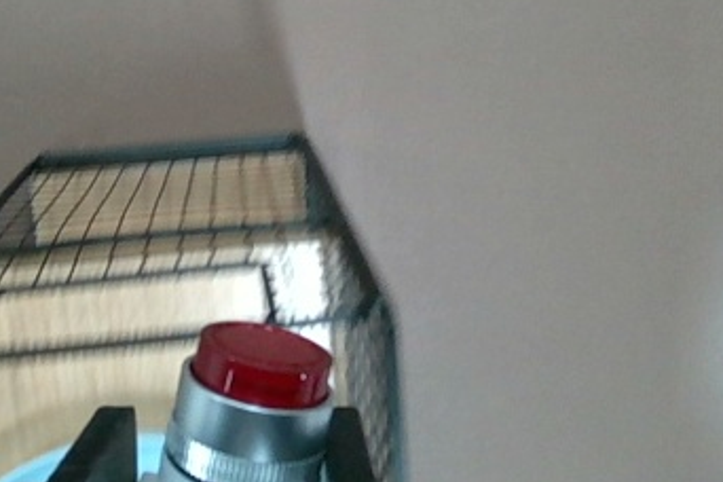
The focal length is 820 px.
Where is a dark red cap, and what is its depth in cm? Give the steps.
Pixel: (261, 364)
Endpoints: (195, 357), (328, 372)
Span in the image = sqrt((328 - 195)**2 + (372 - 357)**2) = 134 px
Actual span ~ 2.2 cm
Depth = focal length * actual span / span in the image = 820 * 2.2 / 134 = 13.5 cm
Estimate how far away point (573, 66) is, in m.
0.474
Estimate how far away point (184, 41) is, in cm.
45.8
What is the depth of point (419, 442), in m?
0.526
